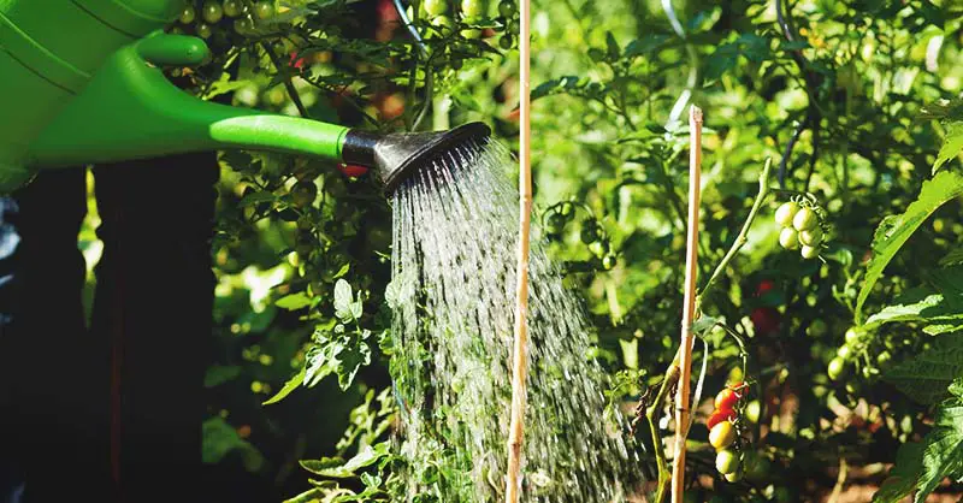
required jaw opening for the green plastic nozzle located at x=166, y=114 - 0.3 feet.
depth of the watering can handle located at x=172, y=49 - 5.1 feet.
greater longest dimension the black sprinkler head located at x=405, y=149 vs the cluster of tomato located at x=726, y=431 - The black sprinkler head.
